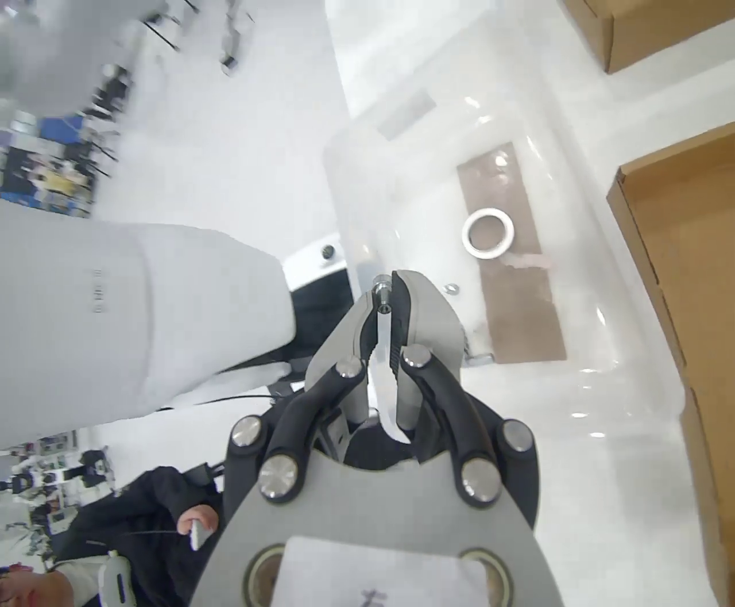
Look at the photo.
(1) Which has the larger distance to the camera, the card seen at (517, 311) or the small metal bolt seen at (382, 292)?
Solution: The card is farther.
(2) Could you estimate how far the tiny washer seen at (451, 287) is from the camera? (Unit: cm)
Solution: Close to 29.9 cm.
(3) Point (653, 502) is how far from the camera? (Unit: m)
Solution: Approximately 0.204 m.
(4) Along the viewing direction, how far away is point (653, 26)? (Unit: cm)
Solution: That's 18.1 cm.
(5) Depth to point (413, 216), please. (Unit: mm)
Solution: Looks like 327 mm.
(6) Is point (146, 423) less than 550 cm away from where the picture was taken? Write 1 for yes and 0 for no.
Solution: 1
